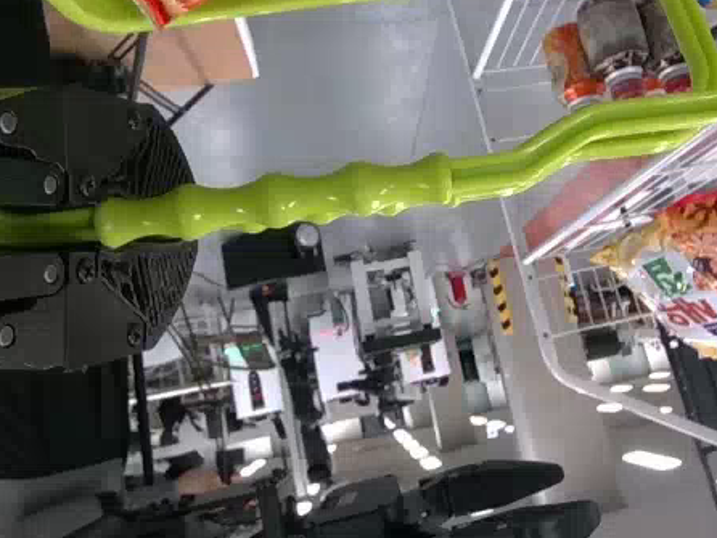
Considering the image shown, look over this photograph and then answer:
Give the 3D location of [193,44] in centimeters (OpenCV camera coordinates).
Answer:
(-40.2, -55.3, 154.5)

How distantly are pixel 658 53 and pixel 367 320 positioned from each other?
3.73 metres

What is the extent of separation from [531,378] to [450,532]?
5.23 m

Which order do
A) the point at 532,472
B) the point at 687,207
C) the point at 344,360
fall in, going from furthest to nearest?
the point at 344,360 > the point at 687,207 > the point at 532,472

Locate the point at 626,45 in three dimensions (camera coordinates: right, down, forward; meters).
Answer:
(0.302, -0.252, 0.674)

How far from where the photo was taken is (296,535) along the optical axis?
36.1 cm

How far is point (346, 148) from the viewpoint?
2.60 m

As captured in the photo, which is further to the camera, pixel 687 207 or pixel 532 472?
pixel 687 207

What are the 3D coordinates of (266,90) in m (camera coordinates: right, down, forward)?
(-0.300, -0.586, 2.065)

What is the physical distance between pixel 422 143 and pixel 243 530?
7.895ft

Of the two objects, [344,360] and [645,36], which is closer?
[645,36]

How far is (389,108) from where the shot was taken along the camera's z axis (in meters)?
2.33

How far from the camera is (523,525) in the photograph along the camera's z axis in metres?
0.30

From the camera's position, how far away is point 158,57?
1.57m

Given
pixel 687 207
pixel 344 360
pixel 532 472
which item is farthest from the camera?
pixel 344 360

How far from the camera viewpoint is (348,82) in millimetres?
2102

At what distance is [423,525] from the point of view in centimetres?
34.6

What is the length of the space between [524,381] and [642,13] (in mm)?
4870

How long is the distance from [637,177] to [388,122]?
6.667ft

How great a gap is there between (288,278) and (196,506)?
9.745ft

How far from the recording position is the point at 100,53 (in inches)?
56.61

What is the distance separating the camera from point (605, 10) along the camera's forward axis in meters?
0.68
